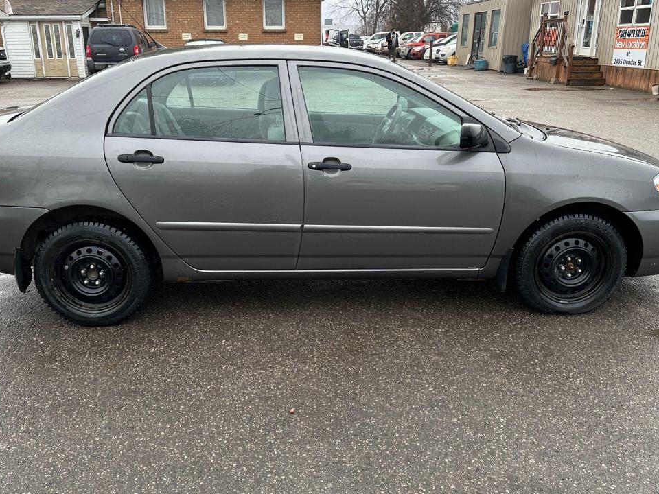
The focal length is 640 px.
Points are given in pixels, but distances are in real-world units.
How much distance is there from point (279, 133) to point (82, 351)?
1651mm

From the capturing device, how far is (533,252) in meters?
3.91

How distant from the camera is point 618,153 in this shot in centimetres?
404

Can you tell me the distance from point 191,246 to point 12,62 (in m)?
27.7

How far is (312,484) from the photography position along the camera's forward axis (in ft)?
8.29

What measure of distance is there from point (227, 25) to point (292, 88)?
85.1 feet

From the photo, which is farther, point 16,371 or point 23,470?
point 16,371

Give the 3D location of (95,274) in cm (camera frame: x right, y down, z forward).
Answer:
(-139, 16, 377)

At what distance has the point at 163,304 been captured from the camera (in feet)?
13.7

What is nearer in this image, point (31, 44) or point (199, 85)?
point (199, 85)

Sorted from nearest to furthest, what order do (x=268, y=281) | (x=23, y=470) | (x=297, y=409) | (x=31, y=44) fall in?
(x=23, y=470) → (x=297, y=409) → (x=268, y=281) → (x=31, y=44)

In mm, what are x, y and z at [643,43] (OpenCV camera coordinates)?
(8852, -5743, 18405)

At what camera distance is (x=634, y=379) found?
3.34 m

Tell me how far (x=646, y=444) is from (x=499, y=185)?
1565mm

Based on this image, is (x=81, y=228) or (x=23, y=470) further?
(x=81, y=228)

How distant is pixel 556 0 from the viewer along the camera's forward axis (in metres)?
24.5

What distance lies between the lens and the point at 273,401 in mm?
3094

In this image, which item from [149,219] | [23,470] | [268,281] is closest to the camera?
[23,470]

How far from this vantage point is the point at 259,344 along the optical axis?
3.65 meters

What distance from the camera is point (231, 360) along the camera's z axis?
3469 millimetres

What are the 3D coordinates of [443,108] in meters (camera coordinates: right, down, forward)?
(0.67, -0.81, 3.78)

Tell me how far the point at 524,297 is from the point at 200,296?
211cm
